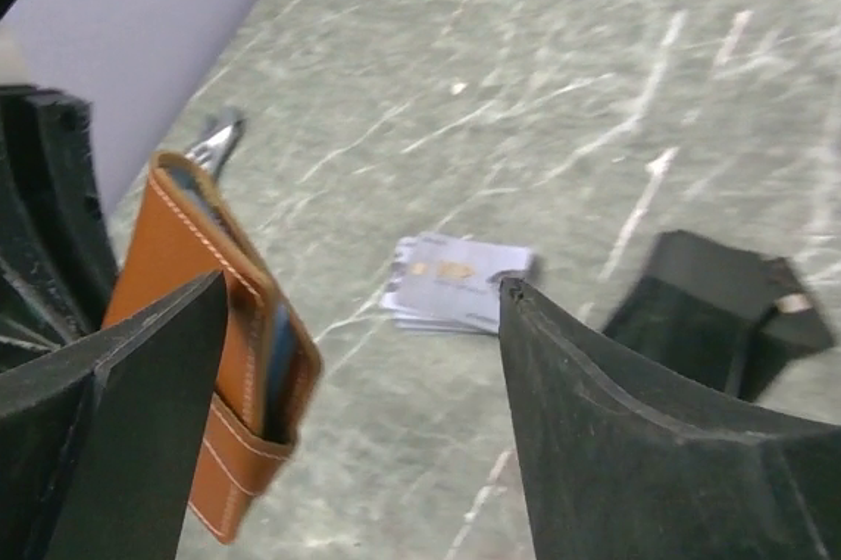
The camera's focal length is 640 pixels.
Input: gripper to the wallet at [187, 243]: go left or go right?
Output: left
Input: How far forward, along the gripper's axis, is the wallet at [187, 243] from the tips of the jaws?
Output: 1.8 cm
